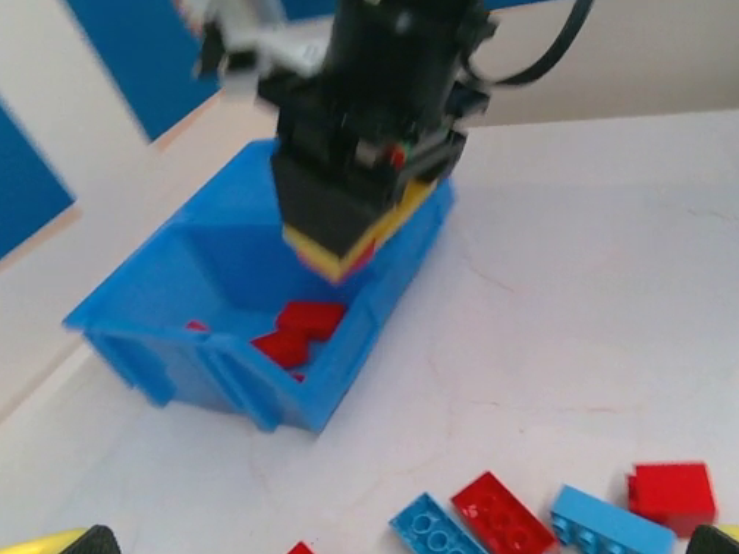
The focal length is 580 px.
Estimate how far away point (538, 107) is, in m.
0.767
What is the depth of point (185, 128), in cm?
77.1
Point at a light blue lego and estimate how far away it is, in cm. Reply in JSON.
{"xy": [629, 541], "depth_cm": 30.4}
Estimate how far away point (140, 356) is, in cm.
48.9
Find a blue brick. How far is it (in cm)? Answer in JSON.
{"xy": [437, 540], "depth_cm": 35.2}
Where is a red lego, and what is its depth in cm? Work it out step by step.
Pixel: (493, 512)
Opposite edges: (484, 545), (525, 507)
Apparent size = √((525 - 484)² + (545 - 507)²) = 56 px
Real size ≈ 3.4 cm
Depth = focal length · real size / apparent size = 580 · 3.4 / 56 = 35.2 cm
